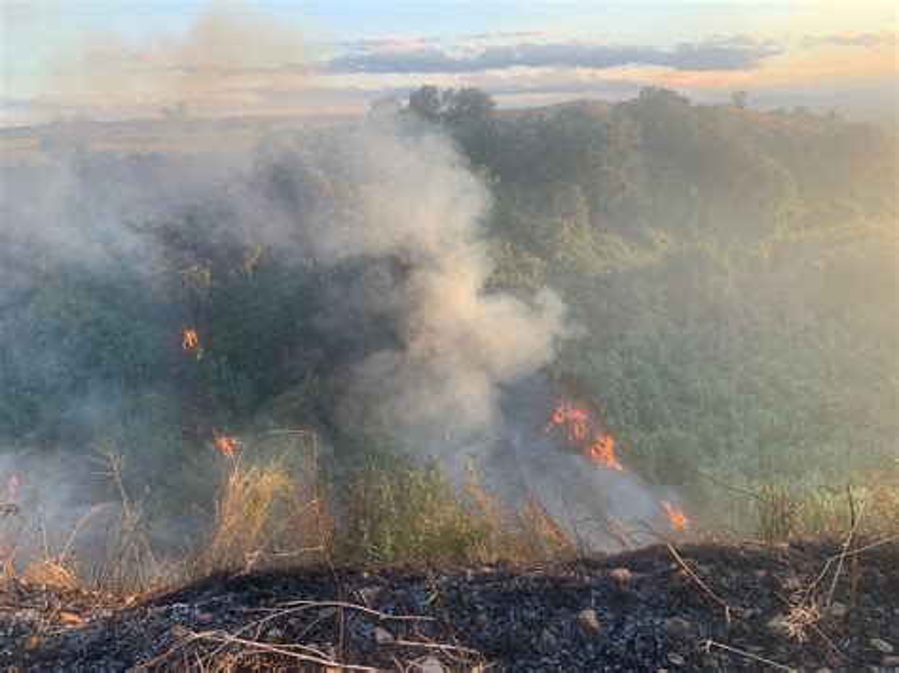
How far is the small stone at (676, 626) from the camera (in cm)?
231.2
